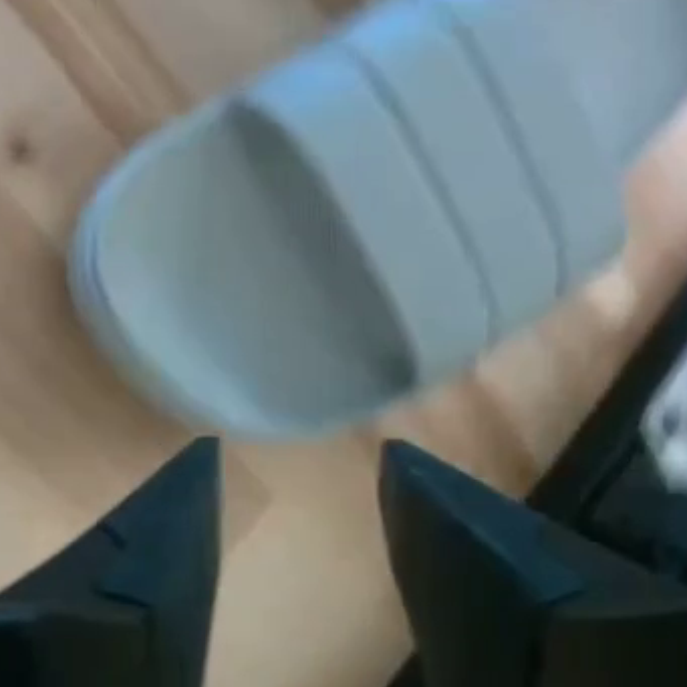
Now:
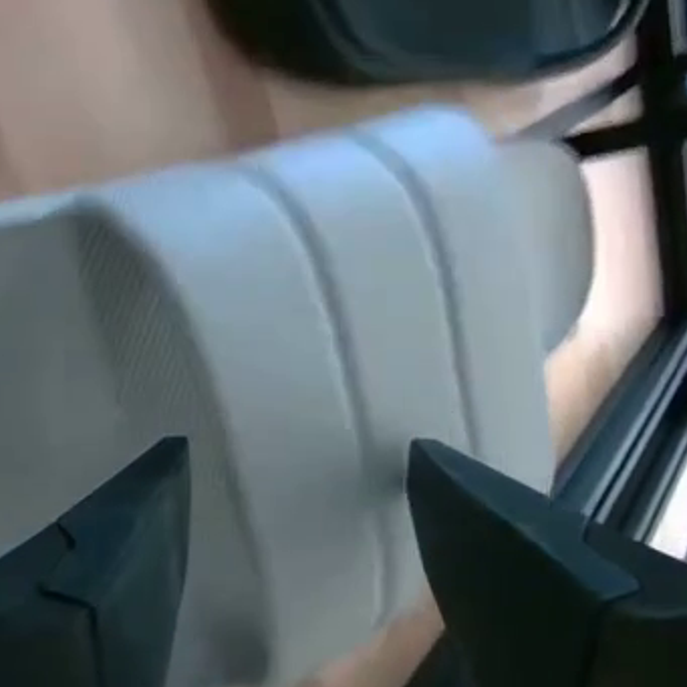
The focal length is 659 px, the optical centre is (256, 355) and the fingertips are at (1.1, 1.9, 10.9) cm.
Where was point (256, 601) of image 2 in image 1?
[400, 343]
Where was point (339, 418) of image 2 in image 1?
[441, 226]
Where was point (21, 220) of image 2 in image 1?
[202, 122]
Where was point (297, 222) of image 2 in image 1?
[376, 84]
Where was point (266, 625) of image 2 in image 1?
[411, 354]
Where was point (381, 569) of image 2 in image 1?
[488, 309]
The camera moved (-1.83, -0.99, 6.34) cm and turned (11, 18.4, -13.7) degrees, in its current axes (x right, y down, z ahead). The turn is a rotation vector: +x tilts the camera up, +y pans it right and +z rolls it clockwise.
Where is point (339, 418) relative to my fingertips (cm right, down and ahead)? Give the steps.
Same point in image 1: (441, 226)
Lens distortion: small
Without the rotation = (441, 226) rotated by (-11, -18.4, 13.7) degrees = (234, 377)
Shift in x = 234 − 339 = -105 px
Pixels from centre = 234 − 256 = -22 px
Depth = (focal length × move right − pixels from centre × move ahead) ÷ shift = (659 × (-1.83) − (-22) × 6.34) ÷ (-105) = (-1205.97 − (-139.48)) ÷ (-105) = -1066.49 ÷ (-105) = 10.2 cm
Right of the camera = (x − centre x) × depth ÷ focal length = (339 − 256) × 10.2 ÷ 659 = 1.3 cm
Down from the camera = (y − centre y) × depth ÷ focal length = (418 − 355) × 10.2 ÷ 659 = 1.0 cm
Offset = (right, down, depth) − fingertips = (1.3, 1.0, 10.2) − (1.1, 1.9, 10.9) = (0.2, -0.9, -0.7) cm
Would closing now pinch that exact spot? maybe
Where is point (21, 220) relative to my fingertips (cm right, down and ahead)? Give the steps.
Same point in image 1: (202, 122)
Lens distortion: small
Without the rotation = (202, 122) rotated by (-11, -18.4, 13.7) degrees = (30, 214)
Shift in x = 30 − 21 = 9 px, too small to triangulate
Estimated depth ≈ 10.4 cm
Right of the camera = (x − centre x) × depth ÷ focal length = (21 − 256) × 10.4 ÷ 659 = -3.7 cm
Down from the camera = (y − centre y) × depth ÷ focal length = (220 − 355) × 10.4 ÷ 659 = -2.1 cm
Offset = (right, down, depth) − fingertips = (-3.7, -2.1, 10.4) − (1.1, 1.9, 10.9) = (-4.8, -4.0, -0.5) cm
Would closing now pinch that exact spot? no
